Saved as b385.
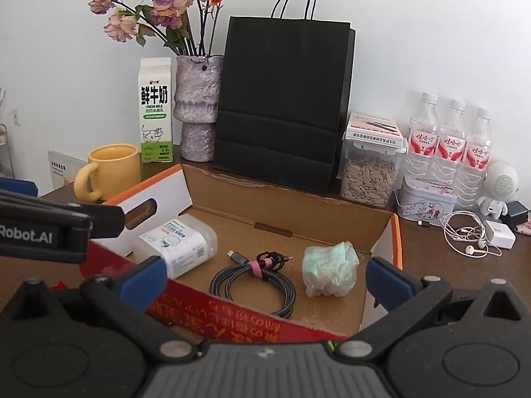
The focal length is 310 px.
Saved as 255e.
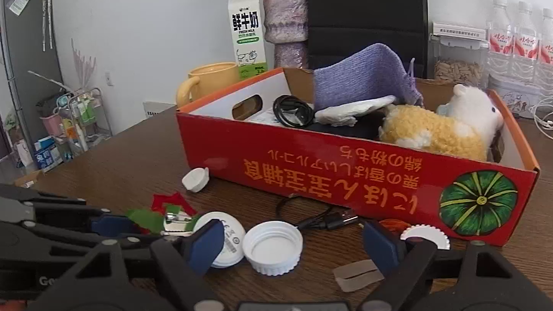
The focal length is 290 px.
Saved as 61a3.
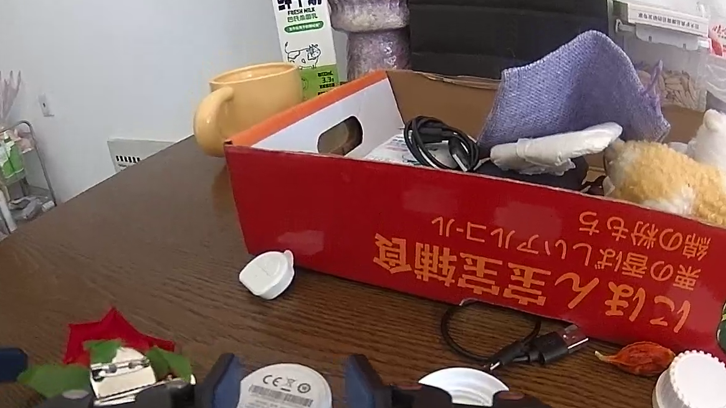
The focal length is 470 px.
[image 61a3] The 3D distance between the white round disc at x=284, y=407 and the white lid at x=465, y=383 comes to 6.8 centimetres.
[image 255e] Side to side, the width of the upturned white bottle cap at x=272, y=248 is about 4.1 centimetres.
